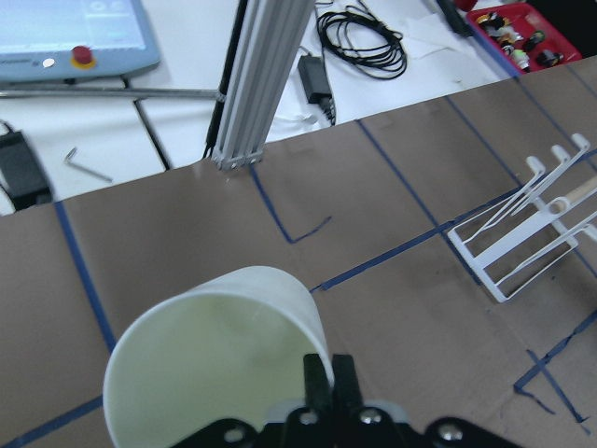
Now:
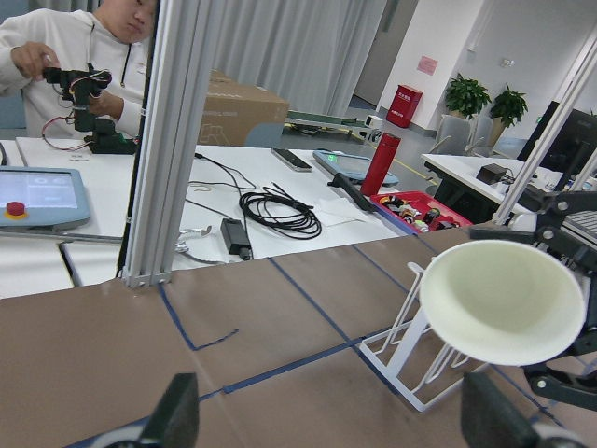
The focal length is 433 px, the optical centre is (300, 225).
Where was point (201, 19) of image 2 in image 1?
out of view
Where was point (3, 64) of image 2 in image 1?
out of view
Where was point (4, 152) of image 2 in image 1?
out of view
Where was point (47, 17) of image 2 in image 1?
out of view
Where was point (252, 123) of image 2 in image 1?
out of view
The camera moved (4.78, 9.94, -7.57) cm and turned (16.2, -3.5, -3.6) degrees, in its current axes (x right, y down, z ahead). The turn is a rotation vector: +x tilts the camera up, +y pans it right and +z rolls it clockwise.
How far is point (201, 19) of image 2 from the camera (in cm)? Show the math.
Same point in image 1: out of view, so can't triangulate
Estimated depth ~ 48.3 cm
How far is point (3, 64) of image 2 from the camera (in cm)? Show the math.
Same point in image 1: out of view, so can't triangulate
Estimated depth ~ 121.7 cm
